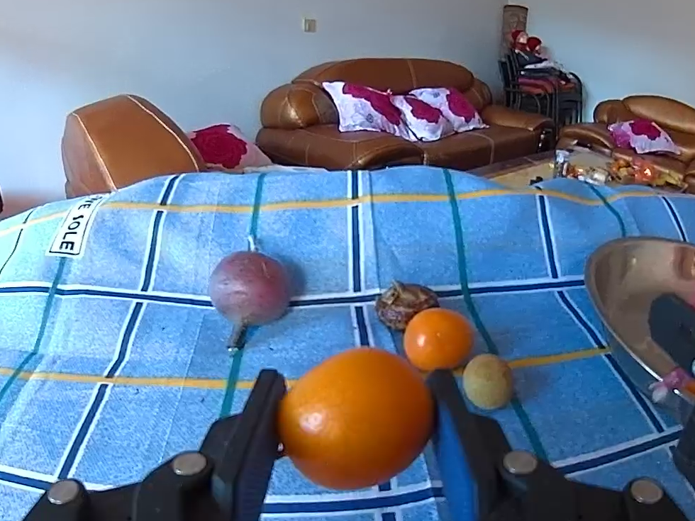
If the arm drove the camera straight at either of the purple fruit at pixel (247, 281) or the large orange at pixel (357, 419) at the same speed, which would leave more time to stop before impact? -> the purple fruit
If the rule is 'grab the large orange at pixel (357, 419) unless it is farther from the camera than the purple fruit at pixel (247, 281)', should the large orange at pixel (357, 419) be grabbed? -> yes
